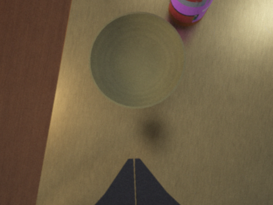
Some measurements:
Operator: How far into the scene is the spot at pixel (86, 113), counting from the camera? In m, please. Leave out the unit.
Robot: 0.350
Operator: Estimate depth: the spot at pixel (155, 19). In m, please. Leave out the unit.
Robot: 0.311
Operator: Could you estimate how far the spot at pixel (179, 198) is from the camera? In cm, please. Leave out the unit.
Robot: 33.7
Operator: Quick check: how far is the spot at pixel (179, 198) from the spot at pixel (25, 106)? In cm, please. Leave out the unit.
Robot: 114.6
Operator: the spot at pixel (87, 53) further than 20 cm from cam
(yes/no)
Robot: Yes.
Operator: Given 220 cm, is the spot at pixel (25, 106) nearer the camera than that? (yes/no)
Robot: Yes.
